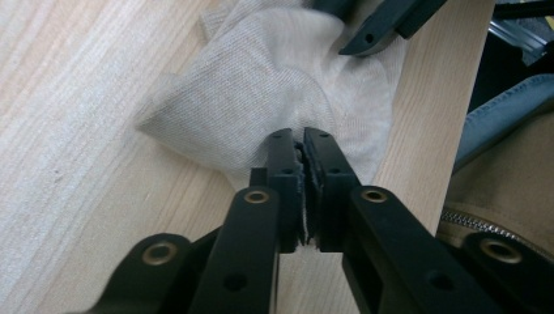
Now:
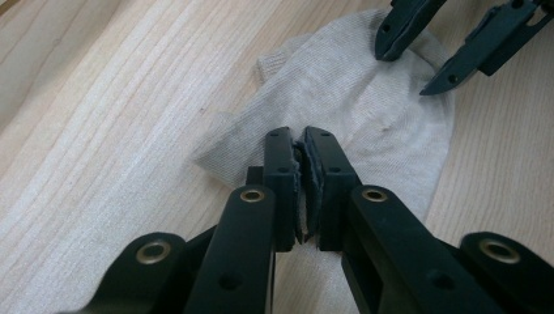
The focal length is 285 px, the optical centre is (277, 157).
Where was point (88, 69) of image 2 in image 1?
out of view
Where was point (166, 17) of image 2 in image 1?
out of view
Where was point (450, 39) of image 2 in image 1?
out of view
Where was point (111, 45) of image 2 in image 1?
out of view
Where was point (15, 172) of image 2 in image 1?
out of view
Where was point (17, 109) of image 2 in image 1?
out of view
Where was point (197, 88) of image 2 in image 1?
out of view
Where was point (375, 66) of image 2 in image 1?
out of view
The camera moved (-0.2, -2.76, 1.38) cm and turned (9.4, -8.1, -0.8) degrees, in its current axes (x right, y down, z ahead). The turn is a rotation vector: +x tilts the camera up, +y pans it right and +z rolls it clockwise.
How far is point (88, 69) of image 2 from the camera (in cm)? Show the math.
Match in image 1: out of view, so can't triangulate
Depth ≈ 12.4 cm
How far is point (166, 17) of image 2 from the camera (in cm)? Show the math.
Match in image 1: out of view, so can't triangulate
Depth ≈ 13.7 cm
